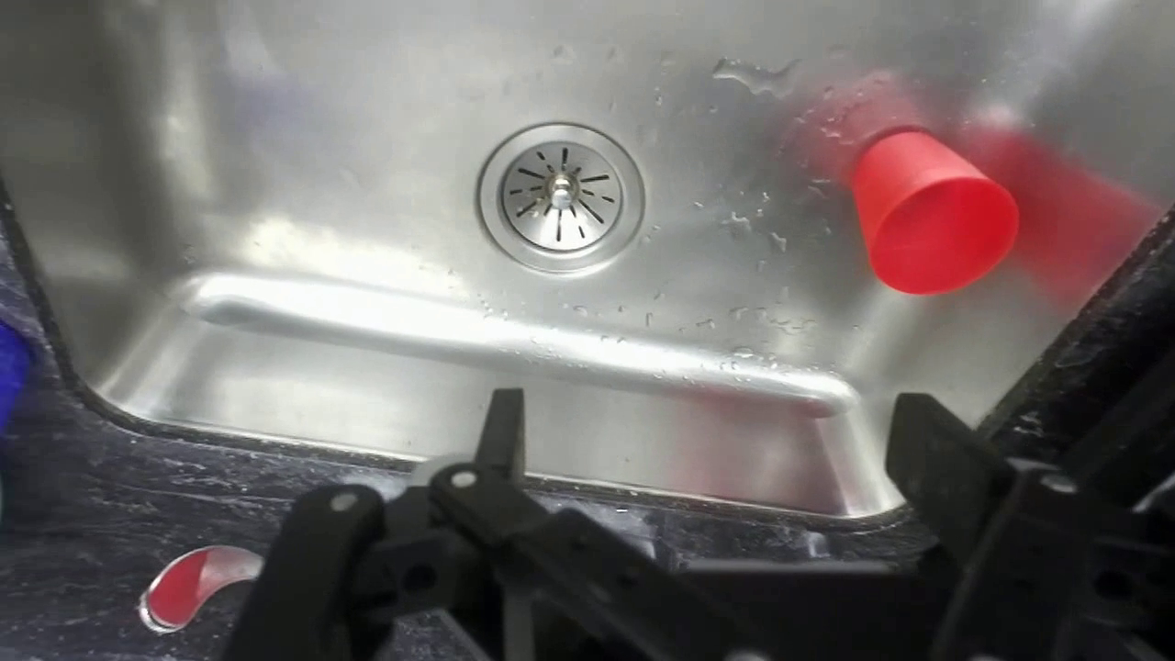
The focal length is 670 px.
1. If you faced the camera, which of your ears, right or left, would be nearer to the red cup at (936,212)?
left
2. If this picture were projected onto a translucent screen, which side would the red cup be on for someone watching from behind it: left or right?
left
